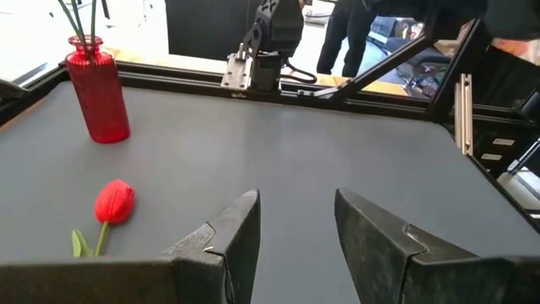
Query: To come in line with the gripper, should the tulip stem at [105, 224] be moved right or left in this photo?
(a) left
(b) right
Result: b
Query: Can you say whether moving the gripper left would take it away from the leaf at [83, 250]?
(a) No
(b) Yes
Result: a
Query: Approaching the leaf at [83, 250]: gripper down or up in the image?
(a) down
(b) up
Result: a
Query: Considering only down and up in the image, which one backs the gripper off from the tulip stem at [105, 224]?
(a) down
(b) up
Result: b
